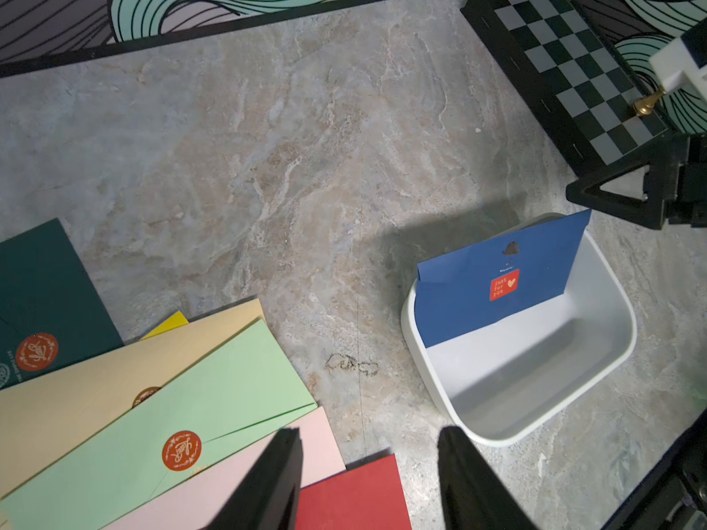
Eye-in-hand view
Which way, leftward or rightward in the camera's view, must the cream envelope located at [43, 414] be slid to knock into the blue envelope located at [488, 280]?
rightward
Would a robot that believes the green envelope located at [241, 392] is further right than the round orange seal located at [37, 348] in this view be mistaken?
no
If the robot finishes with the green envelope located at [241, 392] and moves on to the round orange seal, is its sideways motion in the image to the right or left?
left
If the blue envelope located at [488, 280] tows the cream envelope located at [43, 414] behind it, which way is the pair heading in the image, right or left?
right
